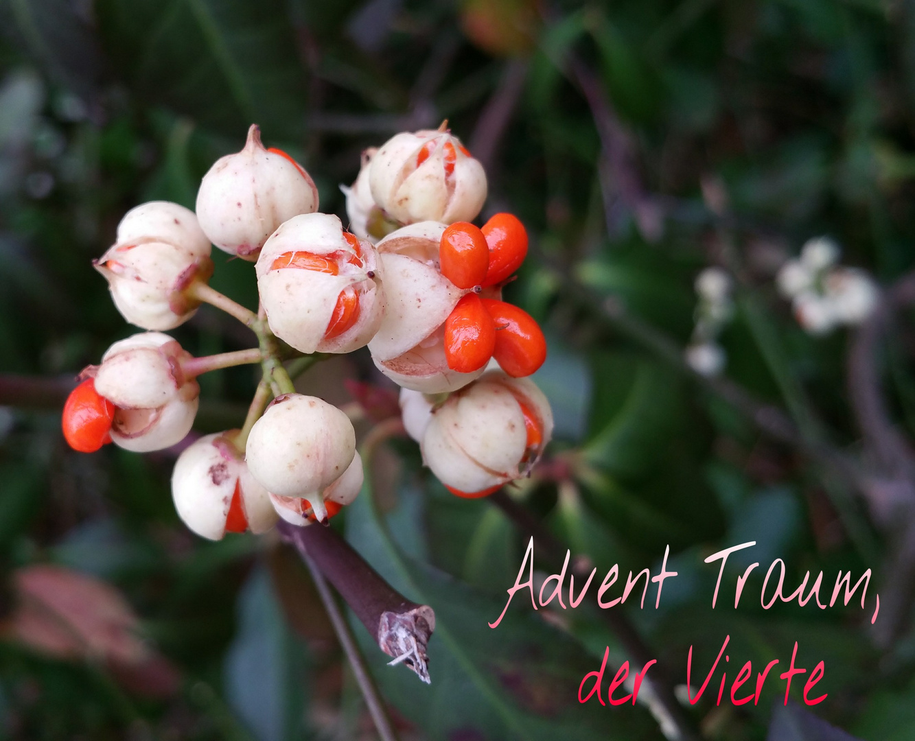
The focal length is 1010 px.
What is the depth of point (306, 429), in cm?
5.4
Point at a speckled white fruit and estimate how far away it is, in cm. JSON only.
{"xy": [316, 288], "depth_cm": 5.2}
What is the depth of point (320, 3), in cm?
10.4
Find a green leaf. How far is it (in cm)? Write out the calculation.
Location: (481, 657)
Opposite edges: (346, 536), (651, 737)
Span in pixels = √((651 − 346)² + (737 − 536)²) = 365 px
Physical span ≈ 2.6 cm
Depth = focal length × physical span ÷ span in pixels = 1010 × 2.6 ÷ 365 = 7.2 cm
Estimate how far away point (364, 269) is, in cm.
5.3
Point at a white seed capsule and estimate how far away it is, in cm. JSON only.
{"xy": [417, 311], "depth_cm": 5.6}
